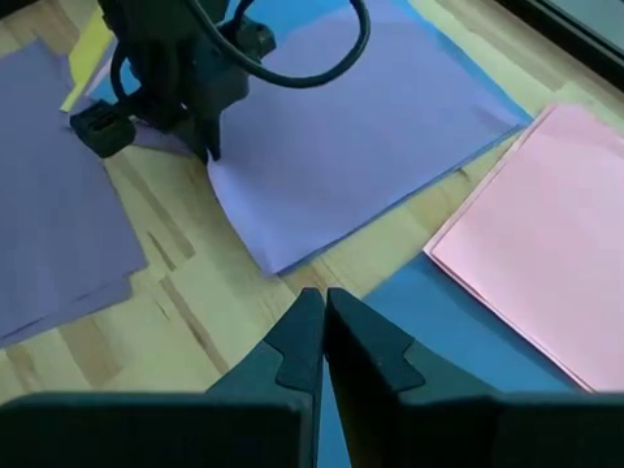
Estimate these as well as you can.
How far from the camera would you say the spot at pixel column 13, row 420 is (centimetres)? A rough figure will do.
3 cm.
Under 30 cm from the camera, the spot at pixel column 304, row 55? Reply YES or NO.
NO.
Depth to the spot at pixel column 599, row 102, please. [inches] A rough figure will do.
18 in.
